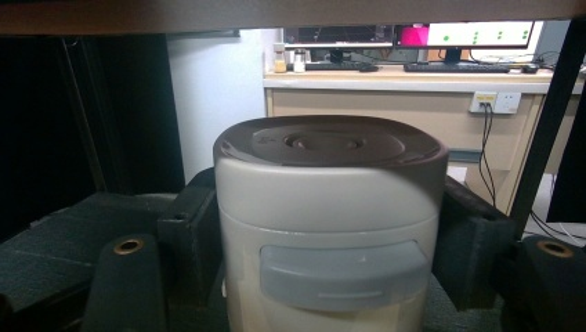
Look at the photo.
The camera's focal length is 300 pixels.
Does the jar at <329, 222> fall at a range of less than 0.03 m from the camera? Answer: No.
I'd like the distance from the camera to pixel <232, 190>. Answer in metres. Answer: 0.07
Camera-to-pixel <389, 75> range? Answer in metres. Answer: 1.41
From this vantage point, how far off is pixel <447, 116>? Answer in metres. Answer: 1.34
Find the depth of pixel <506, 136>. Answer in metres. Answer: 1.30
